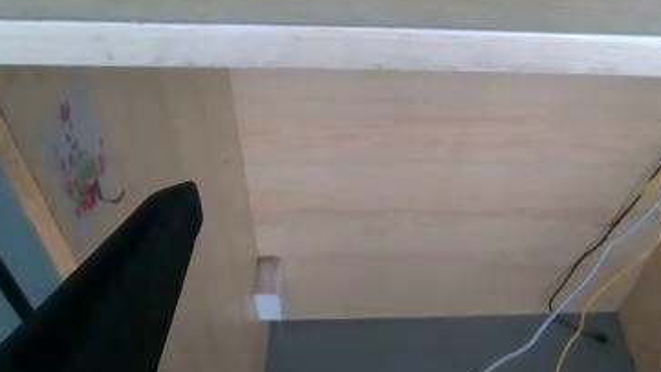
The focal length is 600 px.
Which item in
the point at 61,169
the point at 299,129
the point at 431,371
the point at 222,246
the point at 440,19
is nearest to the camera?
the point at 440,19

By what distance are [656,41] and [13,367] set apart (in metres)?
0.247

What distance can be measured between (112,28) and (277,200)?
2.424 ft

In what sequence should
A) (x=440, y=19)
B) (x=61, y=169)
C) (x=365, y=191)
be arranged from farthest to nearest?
(x=365, y=191)
(x=61, y=169)
(x=440, y=19)

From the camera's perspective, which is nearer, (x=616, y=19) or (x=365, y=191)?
(x=616, y=19)

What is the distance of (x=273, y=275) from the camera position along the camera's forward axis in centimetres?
105.0

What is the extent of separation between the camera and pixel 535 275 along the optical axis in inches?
43.83

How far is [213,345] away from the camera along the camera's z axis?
71.9 cm

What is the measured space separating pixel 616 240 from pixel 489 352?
322mm

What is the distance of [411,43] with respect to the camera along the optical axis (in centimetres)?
24.1

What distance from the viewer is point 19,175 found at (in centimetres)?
32.1

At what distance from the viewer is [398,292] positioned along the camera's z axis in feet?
3.775

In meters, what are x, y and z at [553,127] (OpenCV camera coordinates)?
(0.331, -0.086, 0.870)

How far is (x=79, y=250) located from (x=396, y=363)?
860 millimetres

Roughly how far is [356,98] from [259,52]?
0.604 metres

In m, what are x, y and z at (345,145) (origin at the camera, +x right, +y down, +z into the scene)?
(0.023, -0.057, 0.900)

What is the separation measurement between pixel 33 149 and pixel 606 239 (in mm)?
974

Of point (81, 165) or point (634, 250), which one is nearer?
point (81, 165)

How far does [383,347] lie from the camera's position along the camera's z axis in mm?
1154

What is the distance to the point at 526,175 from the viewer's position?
3.077 ft

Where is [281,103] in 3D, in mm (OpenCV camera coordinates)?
(-66, -110, 846)

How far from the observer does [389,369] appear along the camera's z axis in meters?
1.122
